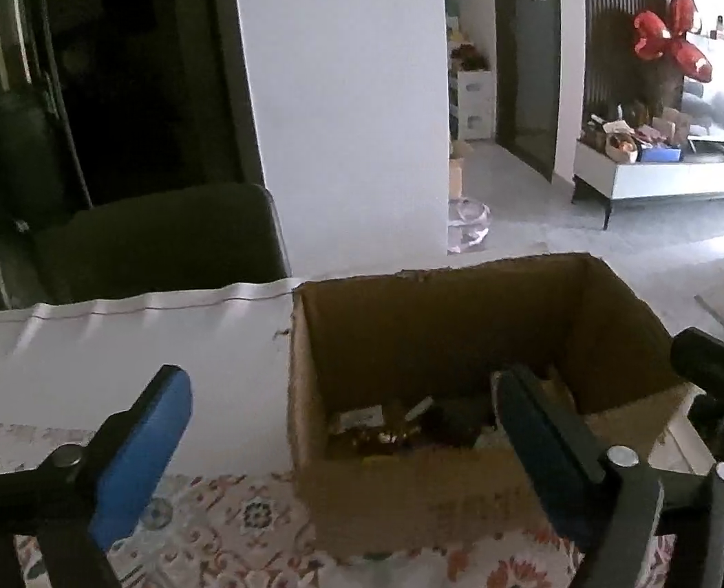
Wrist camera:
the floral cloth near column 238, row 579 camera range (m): 0.257
